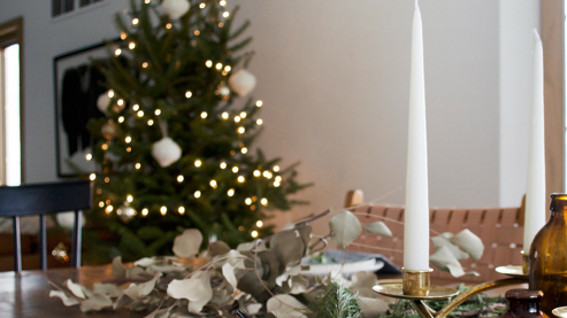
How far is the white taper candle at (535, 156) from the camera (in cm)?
66.8
